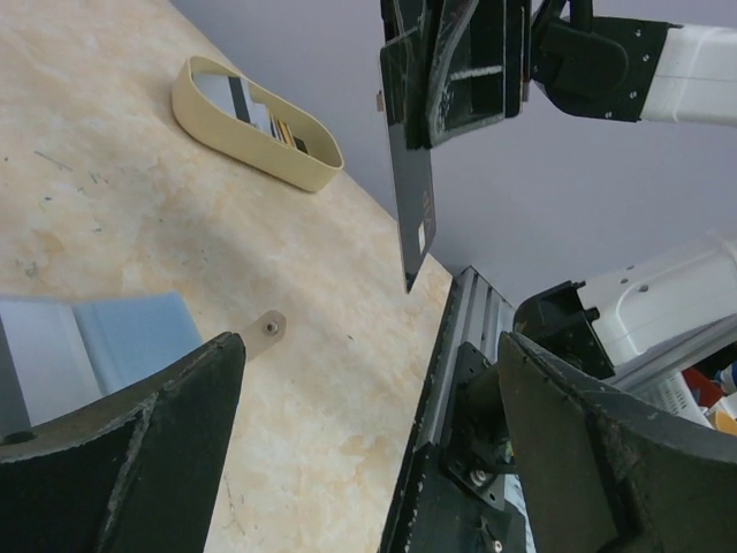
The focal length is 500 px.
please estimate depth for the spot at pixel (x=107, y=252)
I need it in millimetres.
320
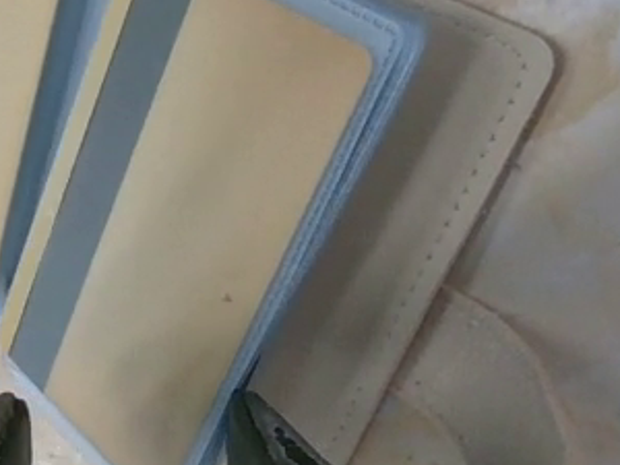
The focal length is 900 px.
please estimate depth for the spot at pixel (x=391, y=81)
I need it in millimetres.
136
